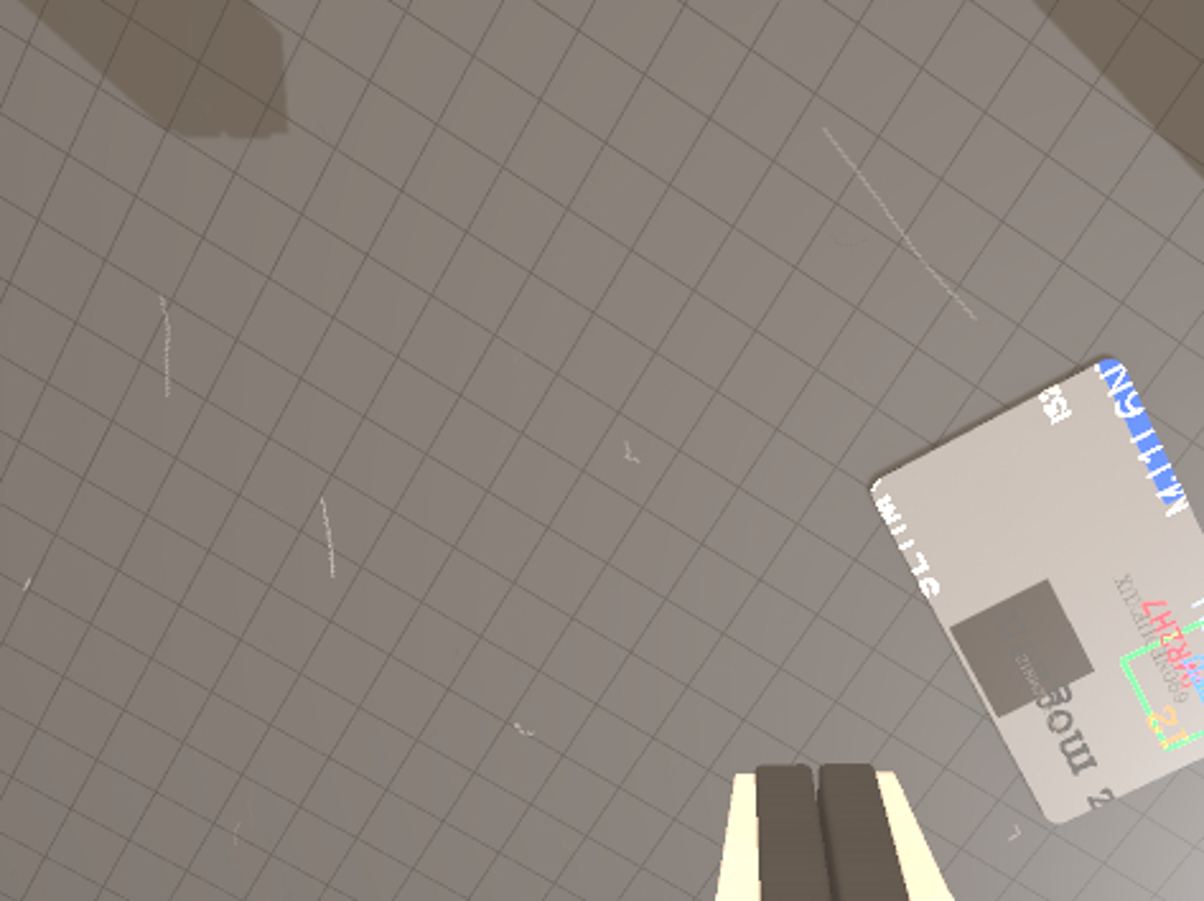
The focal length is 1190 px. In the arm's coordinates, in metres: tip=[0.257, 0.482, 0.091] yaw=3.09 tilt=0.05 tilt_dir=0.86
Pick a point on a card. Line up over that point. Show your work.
Card: pixel (1080, 591)
Going straight down, the gripper lands at: (797, 608)
Offset right in the picture ≈ 0.057 m
Offset up in the picture ≈ 0.004 m
Picture right, in the arm's axes = (cos(yaw), sin(yaw)) = (cos(3.09), sin(3.09)) = (-0.999, 0.052)
Picture up, in the arm's axes = (-sin(yaw), cos(yaw)) = (-0.052, -0.999)
Move = offset right * picture right + offset up * picture up = 0.057 * (-0.999, 0.052) + 0.004 * (-0.052, -0.999) = (-0.057, -0.001) m
Target = tip + move = (0.257, 0.482) + (-0.057, -0.001) = (0.200, 0.481) m
Distance to move = sqrt((-0.057)^2 + (-0.001)^2) = 0.057 m
Lined up before moving (within 0.02 m)? 0.057 >= 0.02, so no
